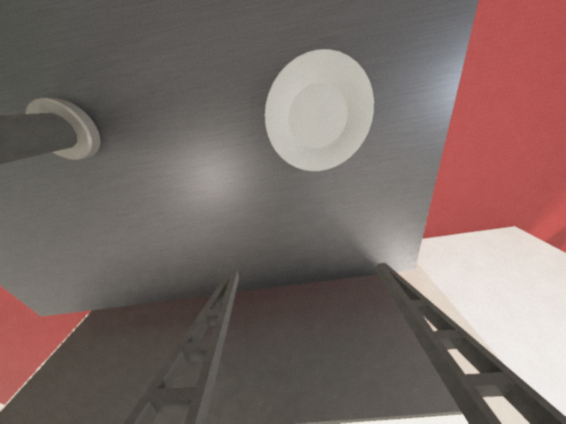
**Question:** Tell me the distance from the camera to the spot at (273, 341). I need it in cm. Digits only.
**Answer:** 51.3

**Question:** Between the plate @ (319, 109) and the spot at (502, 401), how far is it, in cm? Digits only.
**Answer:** 129.0

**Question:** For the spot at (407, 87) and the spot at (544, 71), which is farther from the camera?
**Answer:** spot at (544, 71)

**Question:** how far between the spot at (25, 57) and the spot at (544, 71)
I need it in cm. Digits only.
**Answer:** 173.9

